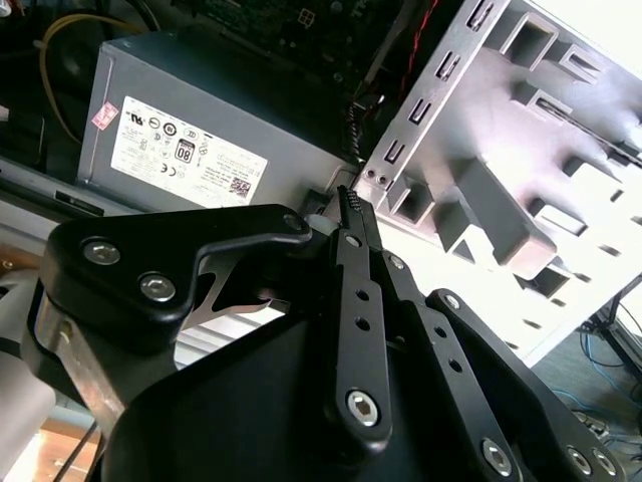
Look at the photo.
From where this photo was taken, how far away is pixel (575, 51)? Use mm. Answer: 293mm.
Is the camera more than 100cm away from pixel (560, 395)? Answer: Yes.
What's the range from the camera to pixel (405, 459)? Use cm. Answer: 6.8cm.
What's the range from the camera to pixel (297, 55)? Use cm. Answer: 31.3cm.
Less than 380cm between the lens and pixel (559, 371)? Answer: Yes.
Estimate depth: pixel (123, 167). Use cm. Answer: 21.7cm.
